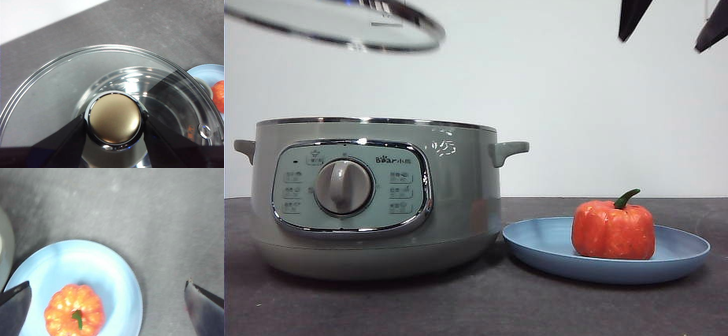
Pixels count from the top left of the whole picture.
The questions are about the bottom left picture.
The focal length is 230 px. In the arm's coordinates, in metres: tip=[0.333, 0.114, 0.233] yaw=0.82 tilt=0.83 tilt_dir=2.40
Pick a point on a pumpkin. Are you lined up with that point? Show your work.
Pumpkin: at (75, 315)
Going straight down, the gripper lands at: (107, 328)
Offset right in the image ~ -0.039 m
Offset up in the image ~ 0.009 m
Image right, in the arm's axes = (cos(yaw), sin(yaw)) = (cos(0.82), sin(0.82)) = (0.682, 0.731)
Image up, in the arm's axes = (-sin(yaw), cos(yaw)) = (-0.731, 0.682)
Move = offset right * image right + offset up * image up = -0.039 * (0.682, 0.731) + 0.009 * (-0.731, 0.682) = (-0.033, -0.022) m
Goal = tip + move = (0.333, 0.114) + (-0.033, -0.022) = (0.300, 0.092) m
Distance to move = sqrt((-0.033)**2 + (-0.022)**2) = 0.040 m
Lined up (within 0.02 m)? 0.040 >= 0.02, so no
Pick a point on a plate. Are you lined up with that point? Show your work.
Plate: at (114, 274)
Going straight down, the gripper lands at: (107, 328)
Offset right in the image ~ 0.010 m
Offset up in the image ~ 0.077 m
Image right, in the arm's axes = (cos(yaw), sin(yaw)) = (cos(0.82), sin(0.82)) = (0.682, 0.731)
Image up, in the arm's axes = (-sin(yaw), cos(yaw)) = (-0.731, 0.682)
Move = offset right * image right + offset up * image up = 0.010 * (0.682, 0.731) + 0.077 * (-0.731, 0.682) = (-0.049, 0.060) m
Goal = tip + move = (0.333, 0.114) + (-0.049, 0.060) = (0.284, 0.174) m
Distance to move = sqrt((-0.049)**2 + 0.060**2) = 0.077 m
Lined up (within 0.02 m)? 0.077 >= 0.02, so no
